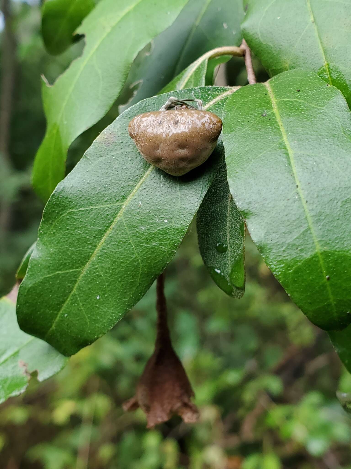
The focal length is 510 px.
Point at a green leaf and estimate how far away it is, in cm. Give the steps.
Pixel: (109, 233)
Opposite edges: (43, 338), (208, 86)
Size in pixels = √((208 − 43)² + (338 − 86)²) = 301 px
Physical size ≈ 4.3 cm
Distance = focal length × physical size / size in pixels = 510 × 4.3 / 301 = 7.3 cm
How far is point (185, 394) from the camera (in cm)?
9.1
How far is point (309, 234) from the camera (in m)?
0.061
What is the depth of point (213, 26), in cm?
10.1
